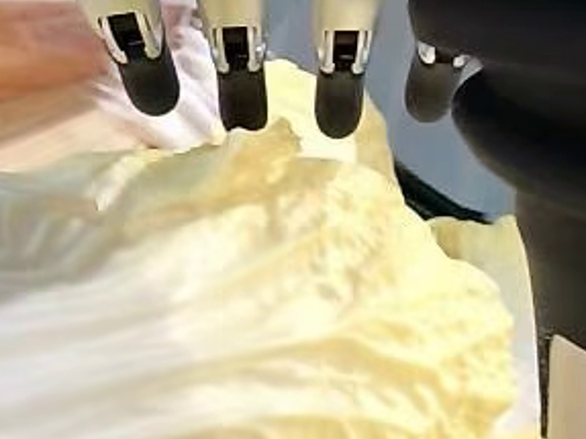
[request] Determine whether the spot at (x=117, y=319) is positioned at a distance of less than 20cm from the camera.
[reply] yes
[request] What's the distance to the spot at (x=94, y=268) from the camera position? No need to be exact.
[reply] 13cm
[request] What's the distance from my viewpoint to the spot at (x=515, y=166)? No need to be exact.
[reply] 6cm
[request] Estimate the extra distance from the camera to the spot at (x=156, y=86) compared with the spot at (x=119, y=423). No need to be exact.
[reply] 6cm
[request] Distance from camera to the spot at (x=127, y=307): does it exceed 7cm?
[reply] yes
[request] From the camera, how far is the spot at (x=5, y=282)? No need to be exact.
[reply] 13cm
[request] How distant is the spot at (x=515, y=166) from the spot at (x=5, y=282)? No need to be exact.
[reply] 10cm
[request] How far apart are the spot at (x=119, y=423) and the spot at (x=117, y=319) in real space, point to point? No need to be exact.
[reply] 2cm
